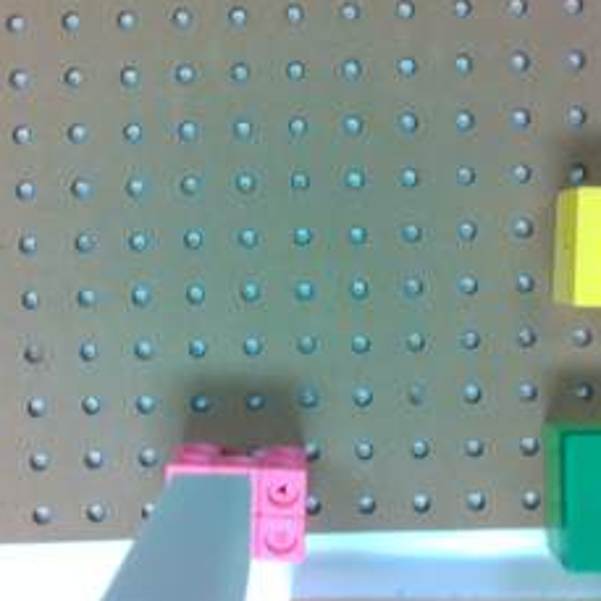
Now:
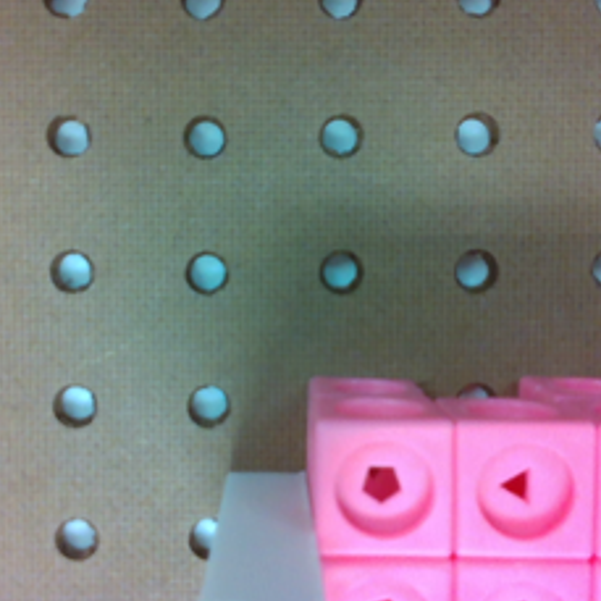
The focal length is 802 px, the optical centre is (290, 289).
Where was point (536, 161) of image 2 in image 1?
[276, 357]
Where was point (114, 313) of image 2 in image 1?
[108, 422]
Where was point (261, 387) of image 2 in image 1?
[169, 450]
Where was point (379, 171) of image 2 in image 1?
[214, 362]
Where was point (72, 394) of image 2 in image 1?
[92, 456]
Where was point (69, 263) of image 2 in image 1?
[90, 402]
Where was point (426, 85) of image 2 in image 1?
[231, 328]
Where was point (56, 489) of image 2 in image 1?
[87, 494]
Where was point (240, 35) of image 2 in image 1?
[156, 311]
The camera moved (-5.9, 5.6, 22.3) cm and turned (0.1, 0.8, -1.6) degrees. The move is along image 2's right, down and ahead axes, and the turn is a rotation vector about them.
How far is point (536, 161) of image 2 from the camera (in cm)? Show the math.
Same point in image 1: (276, 357)
Lens distortion: small
With the camera's turn undone = (276, 357) rotated by (-0.1, -0.8, 1.6) degrees = (263, 358)
Shift in x = 263 − 536 = -273 px
Pixels from centre = 263 − 290 = -27 px
Depth = (focal length × move right − pixels from centre × move ahead) / shift = (802 × (-5.9) − (-27) × 22.3) / (-273) = (-4731.8 − (-602.1)) / (-273) = -4129.7 / (-273) = 15.1 cm
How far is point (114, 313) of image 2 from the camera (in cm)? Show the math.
Same point in image 1: (108, 422)
Lens distortion: small
With the camera's turn undone = (108, 422) rotated by (-0.1, -0.8, 1.6) degrees = (92, 419)
Shift in y = 419 − 313 = 106 px
Pixels from centre = 419 − 289 = 130 px
Depth = (focal length × move down − pixels from centre × move ahead) / shift = (802 × 5.6 − 130 × 22.3) / 106 = (4491.2 − 2899) / 106 = 1592.2 / 106 = 15.0 cm
